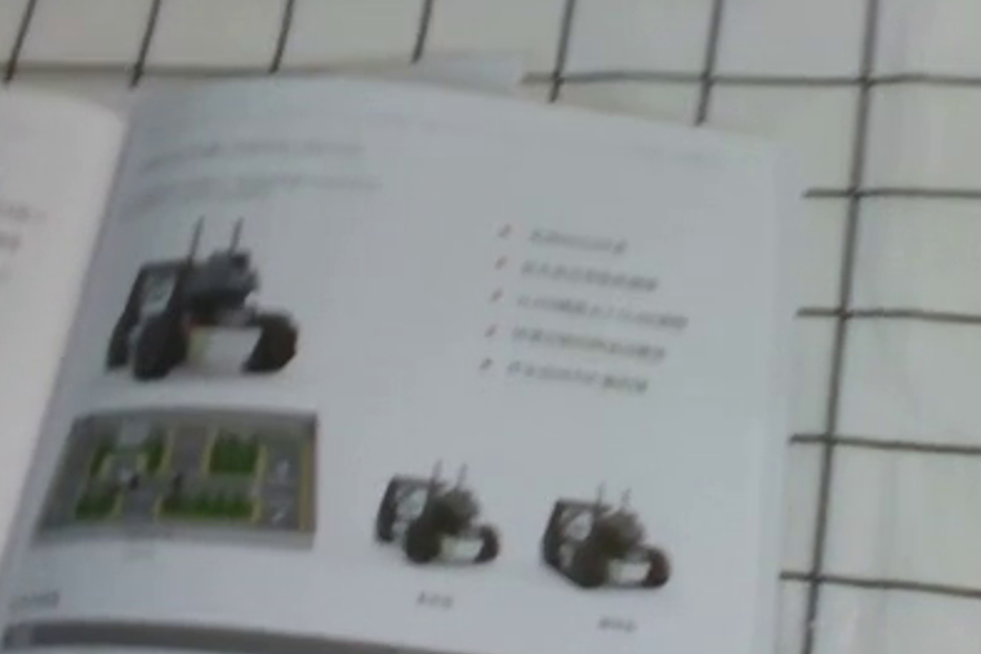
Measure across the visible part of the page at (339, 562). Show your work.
True span: about 20.7 cm
Opposite edges: (13, 541), (773, 592)
Span in the image = sqrt((773 - 13)^2 + (592 - 541)^2) = 762 px
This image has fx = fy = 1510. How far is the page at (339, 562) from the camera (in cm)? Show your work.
Depth = focal length * true span / span in the image = 1510 * 20.7 / 762 = 41.0 cm
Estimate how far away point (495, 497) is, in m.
0.40
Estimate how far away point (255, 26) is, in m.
0.52
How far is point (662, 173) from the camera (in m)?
0.45
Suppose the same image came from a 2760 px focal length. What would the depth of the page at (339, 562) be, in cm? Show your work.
Depth = focal length * true span / span in the image = 2760 * 20.7 / 762 = 75.0 cm
